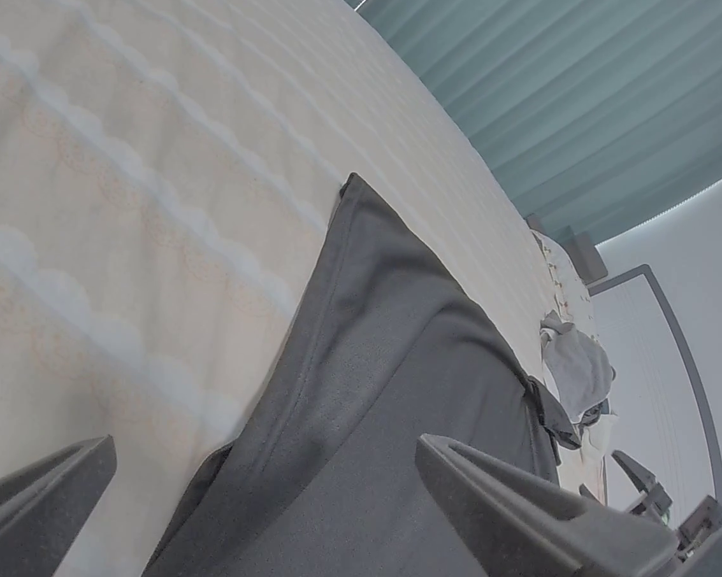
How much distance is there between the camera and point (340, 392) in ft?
0.597

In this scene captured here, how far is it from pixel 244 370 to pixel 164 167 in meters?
0.120

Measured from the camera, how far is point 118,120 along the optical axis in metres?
0.137

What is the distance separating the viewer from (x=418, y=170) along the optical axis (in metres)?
0.502

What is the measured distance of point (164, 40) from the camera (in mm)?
188

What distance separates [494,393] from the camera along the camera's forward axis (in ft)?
1.279

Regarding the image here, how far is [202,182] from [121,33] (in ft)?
0.477

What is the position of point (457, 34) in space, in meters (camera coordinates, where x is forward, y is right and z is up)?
(1.250, 0.488, 1.084)

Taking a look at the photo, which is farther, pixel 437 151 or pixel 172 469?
pixel 437 151

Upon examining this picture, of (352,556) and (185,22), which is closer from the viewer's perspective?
(352,556)

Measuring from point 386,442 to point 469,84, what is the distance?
1644 mm

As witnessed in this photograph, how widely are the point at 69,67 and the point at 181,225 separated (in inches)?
5.01

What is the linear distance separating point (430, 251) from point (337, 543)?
0.280 metres

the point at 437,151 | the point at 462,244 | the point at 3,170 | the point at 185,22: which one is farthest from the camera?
the point at 437,151

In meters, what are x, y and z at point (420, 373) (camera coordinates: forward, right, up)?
(0.268, 0.050, -0.068)

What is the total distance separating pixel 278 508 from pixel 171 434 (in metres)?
0.061

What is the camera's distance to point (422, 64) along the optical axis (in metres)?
1.362

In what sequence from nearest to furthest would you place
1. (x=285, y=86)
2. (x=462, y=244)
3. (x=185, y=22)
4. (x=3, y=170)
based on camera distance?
(x=3, y=170)
(x=185, y=22)
(x=285, y=86)
(x=462, y=244)

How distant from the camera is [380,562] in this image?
0.560ft

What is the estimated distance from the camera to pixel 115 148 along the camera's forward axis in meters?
0.132

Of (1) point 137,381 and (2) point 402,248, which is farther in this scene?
(2) point 402,248

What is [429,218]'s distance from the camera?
443 mm

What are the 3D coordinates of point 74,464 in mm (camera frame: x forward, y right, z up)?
(55, -68, -46)
